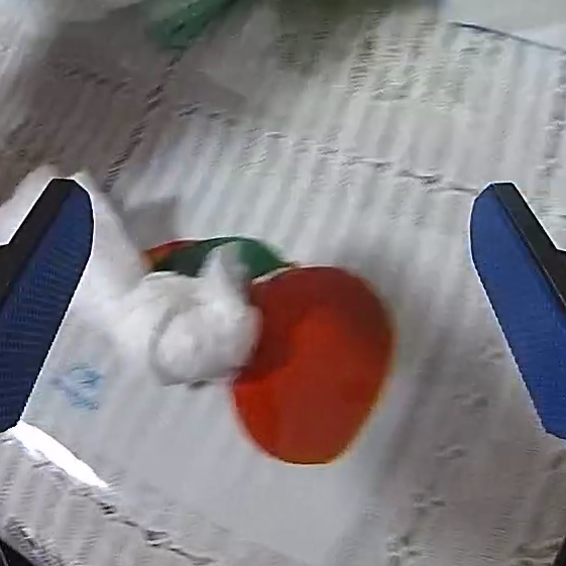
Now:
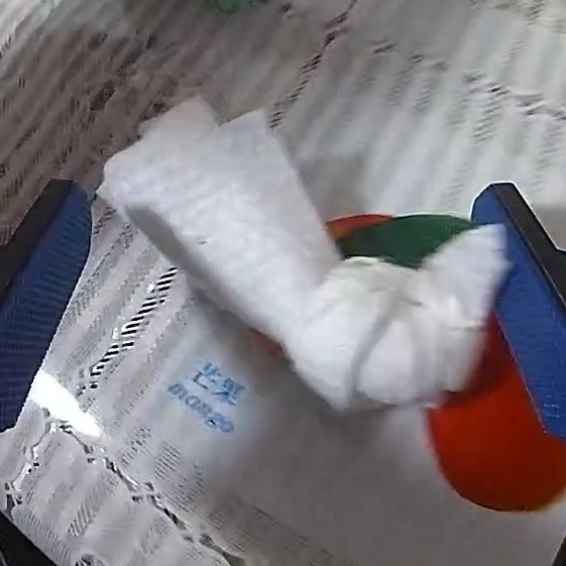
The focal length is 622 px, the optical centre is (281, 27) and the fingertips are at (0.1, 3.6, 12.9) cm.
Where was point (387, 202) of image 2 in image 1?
[192, 231]
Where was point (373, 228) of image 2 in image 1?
[181, 251]
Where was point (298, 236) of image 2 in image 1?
[115, 260]
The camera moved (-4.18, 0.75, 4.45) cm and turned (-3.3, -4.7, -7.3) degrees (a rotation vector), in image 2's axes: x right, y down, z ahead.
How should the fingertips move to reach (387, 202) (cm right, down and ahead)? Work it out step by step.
In image 1: (192, 231)
Lens distortion: small
Corrected for the turn = (192, 231) rotated by (3.3, 4.7, 7.3) degrees = (222, 181)
Disparity in x = 222 - 387 = -165 px
Pixels from centre = 222 - 281 = -59 px
Depth = (focal length × move right - pixels from centre × move ahead) / disparity = (622 × (-4.18) - (-59) × 4.45) / (-165) = (-2599.96 - (-262.55)) / (-165) = -2337.41 / (-165) = 14.2 cm
Right of the camera ≈ 2.5 cm
Down from the camera ≈ 4.2 cm
Offset = (right, down, depth) - fingertips = (2.5, 4.2, 14.2) - (0.1, 3.6, 12.9) = (2.4, 0.6, 1.3) cm
Between the fingers? maybe
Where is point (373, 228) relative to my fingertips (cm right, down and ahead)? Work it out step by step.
In image 1: (181, 251)
Lens distortion: too large to triangulate
Estimated depth ≈ 13.0 cm
Right of the camera ≈ 2.0 cm
Down from the camera ≈ 4.4 cm
Offset = (right, down, depth) - fingertips = (2.0, 4.4, 13.0) - (0.1, 3.6, 12.9) = (1.9, 0.8, 0.1) cm
Between the fingers? yes
